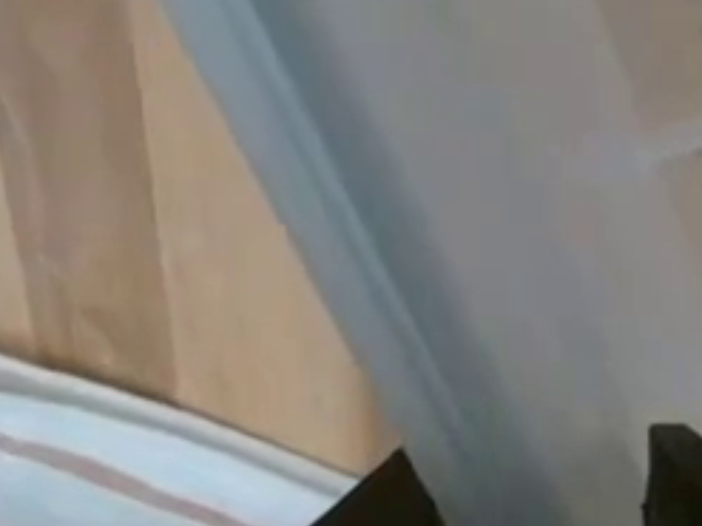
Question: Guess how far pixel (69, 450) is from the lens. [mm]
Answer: ~316 mm

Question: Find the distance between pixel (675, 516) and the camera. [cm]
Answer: ~8.7 cm

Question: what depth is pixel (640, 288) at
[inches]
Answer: ~9.5 in

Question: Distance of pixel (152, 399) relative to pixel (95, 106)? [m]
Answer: ~0.095 m

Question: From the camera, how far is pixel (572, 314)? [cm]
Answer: ~24.7 cm

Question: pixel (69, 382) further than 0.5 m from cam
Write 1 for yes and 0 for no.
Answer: 0

